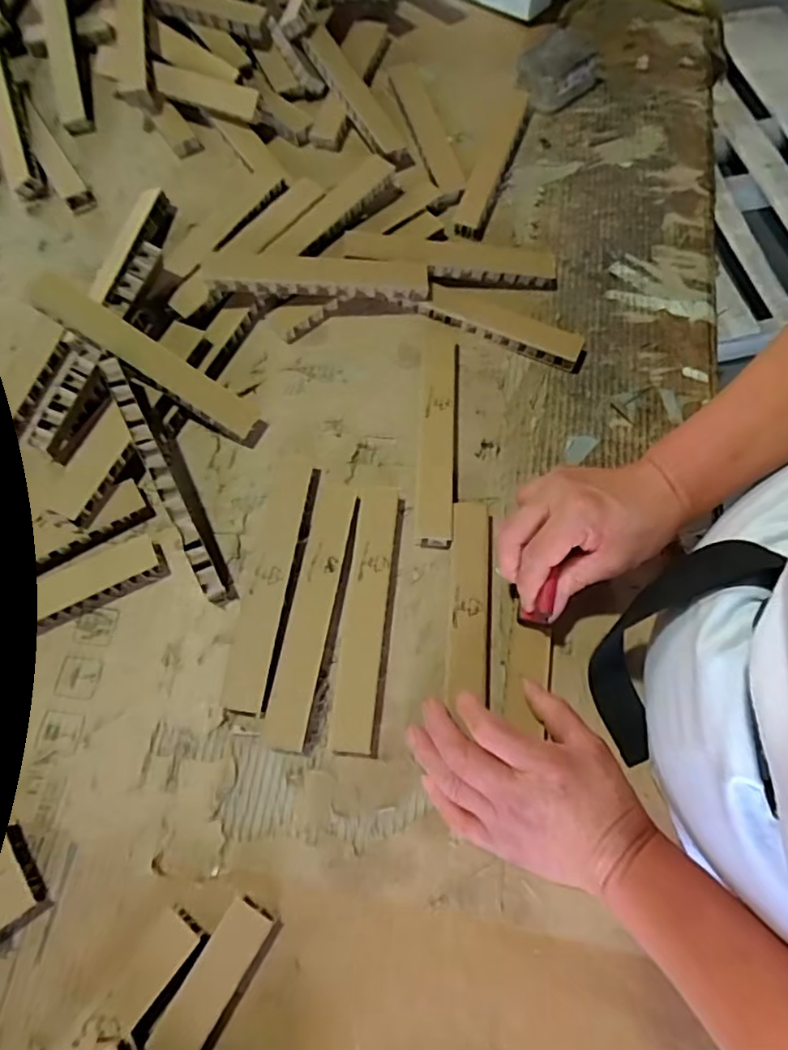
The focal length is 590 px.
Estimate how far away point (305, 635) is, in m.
0.447
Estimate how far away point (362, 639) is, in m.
0.446
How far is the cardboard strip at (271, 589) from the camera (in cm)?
46.4
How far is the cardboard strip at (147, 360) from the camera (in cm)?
49.5
